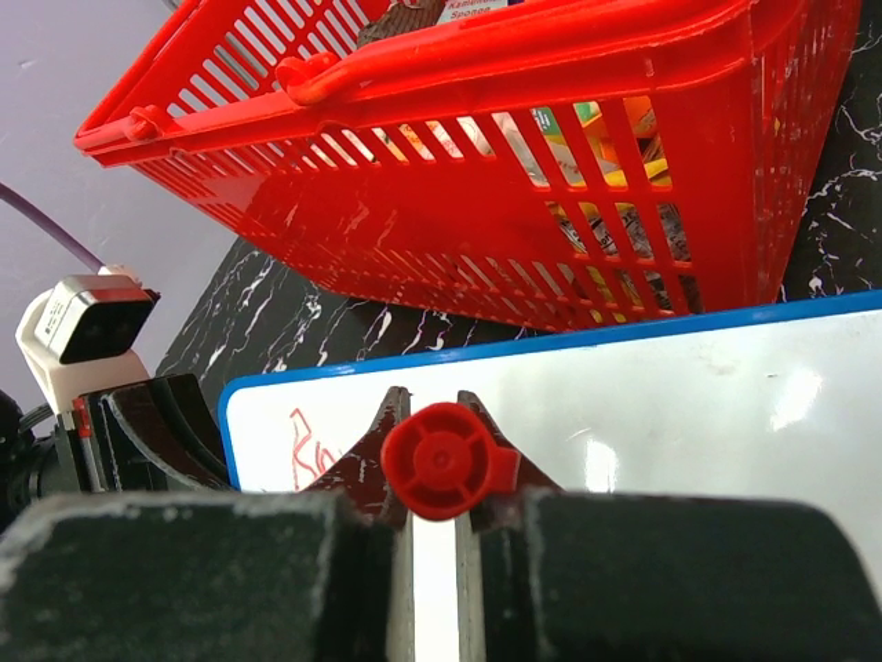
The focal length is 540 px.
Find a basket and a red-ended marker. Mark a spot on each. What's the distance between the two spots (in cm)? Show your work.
Basket: pixel (390, 166), depth ~ 23.6 cm
Red-ended marker: pixel (443, 461), depth ~ 7.6 cm
Offset across the image ~ 9.5 cm
Depth offset = 23.6 - 7.6 = 16.0 cm
Total distance = sqrt(offset across the image**2 + depth offset**2) = sqrt(9.5**2 + 16.0**2) = 18.6 cm
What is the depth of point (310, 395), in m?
0.249
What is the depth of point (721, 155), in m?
0.153
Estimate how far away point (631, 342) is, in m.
0.181
